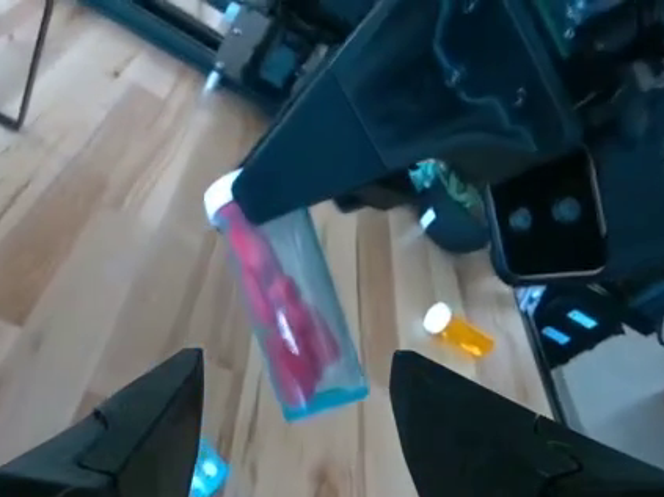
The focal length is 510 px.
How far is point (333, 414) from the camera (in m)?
0.35
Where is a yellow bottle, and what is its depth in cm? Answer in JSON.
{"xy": [451, 328], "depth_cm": 46.3}
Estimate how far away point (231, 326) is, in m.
0.35
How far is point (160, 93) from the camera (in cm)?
48.5
